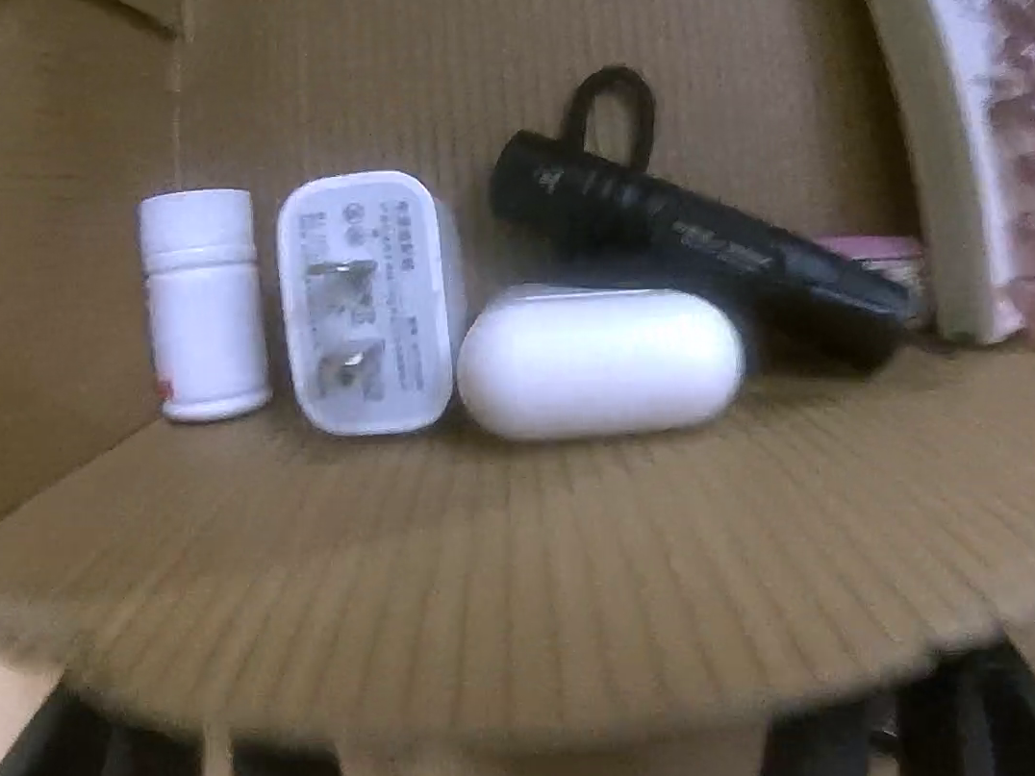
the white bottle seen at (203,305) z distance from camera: 9.8 cm
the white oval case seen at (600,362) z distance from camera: 7.9 cm
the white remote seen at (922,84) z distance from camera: 10.7 cm
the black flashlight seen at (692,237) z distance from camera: 10.0 cm
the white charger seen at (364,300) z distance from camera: 8.3 cm
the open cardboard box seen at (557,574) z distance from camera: 6.2 cm
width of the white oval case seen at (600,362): 2.2 cm
